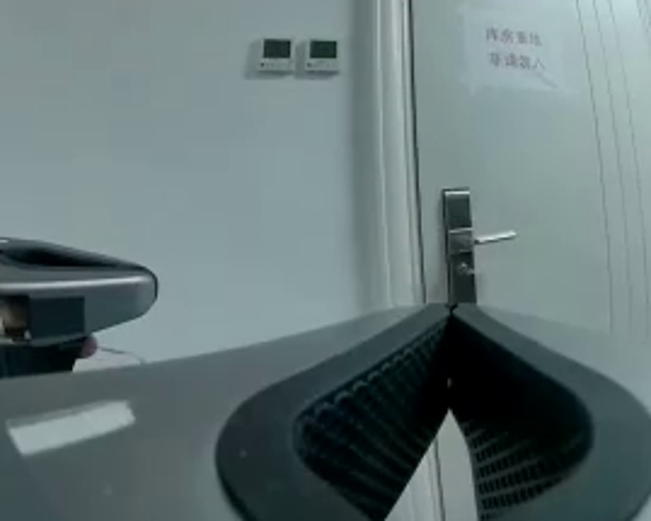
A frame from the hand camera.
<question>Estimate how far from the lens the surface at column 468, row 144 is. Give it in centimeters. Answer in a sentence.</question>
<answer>Measured from the camera, the surface at column 468, row 144 is 81.4cm away.</answer>
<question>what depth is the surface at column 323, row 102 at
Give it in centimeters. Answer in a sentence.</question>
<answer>Relative to the camera, the surface at column 323, row 102 sits at a depth of 81.3cm.</answer>
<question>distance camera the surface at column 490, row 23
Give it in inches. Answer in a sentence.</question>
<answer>The surface at column 490, row 23 sits 29.8in from the camera.</answer>
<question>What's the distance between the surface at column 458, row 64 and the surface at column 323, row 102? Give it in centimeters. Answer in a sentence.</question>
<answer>The distance of the surface at column 458, row 64 from the surface at column 323, row 102 is about 36.1cm.</answer>
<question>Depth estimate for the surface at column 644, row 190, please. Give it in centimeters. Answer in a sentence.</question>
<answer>In camera coordinates, the surface at column 644, row 190 has a depth of 81.7cm.</answer>
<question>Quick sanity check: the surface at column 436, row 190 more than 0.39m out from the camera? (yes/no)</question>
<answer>Yes</answer>
